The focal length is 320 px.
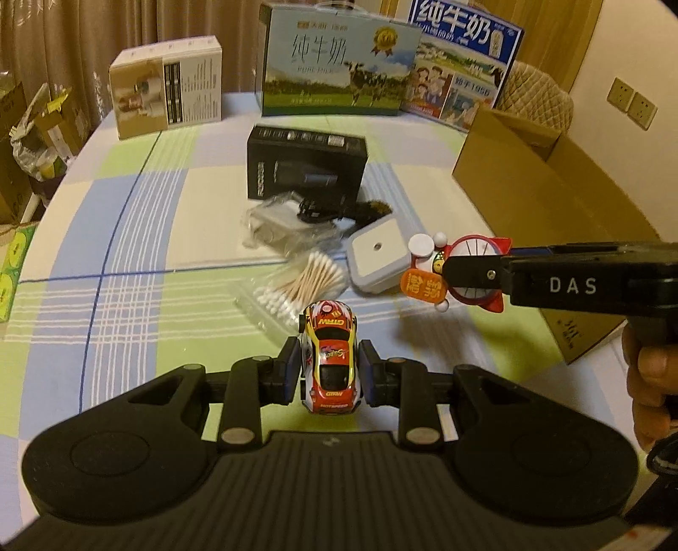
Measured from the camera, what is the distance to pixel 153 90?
1.239ft

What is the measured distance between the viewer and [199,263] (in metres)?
0.293

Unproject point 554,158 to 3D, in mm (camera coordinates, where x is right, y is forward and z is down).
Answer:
(413, 451, -204)

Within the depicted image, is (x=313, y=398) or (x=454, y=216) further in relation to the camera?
(x=454, y=216)

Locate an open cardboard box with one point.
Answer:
[563, 203]

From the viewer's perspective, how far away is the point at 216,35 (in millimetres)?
1032

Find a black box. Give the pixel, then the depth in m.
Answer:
(307,167), 0.326 m

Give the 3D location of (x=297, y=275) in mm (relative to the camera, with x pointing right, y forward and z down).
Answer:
(-31, 287, 6)

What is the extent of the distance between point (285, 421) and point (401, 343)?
0.121 m

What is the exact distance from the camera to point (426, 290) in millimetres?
196

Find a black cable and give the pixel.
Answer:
(326, 210)

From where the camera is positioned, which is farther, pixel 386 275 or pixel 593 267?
pixel 386 275

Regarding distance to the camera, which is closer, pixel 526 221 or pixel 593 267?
pixel 593 267

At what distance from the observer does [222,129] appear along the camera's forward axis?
461 millimetres

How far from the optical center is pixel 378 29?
422 millimetres

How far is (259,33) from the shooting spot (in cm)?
41.9

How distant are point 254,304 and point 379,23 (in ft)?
1.621

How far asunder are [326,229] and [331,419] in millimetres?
174

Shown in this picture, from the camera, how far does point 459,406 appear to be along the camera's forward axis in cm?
8.2

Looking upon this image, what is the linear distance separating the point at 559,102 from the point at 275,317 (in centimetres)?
100.1
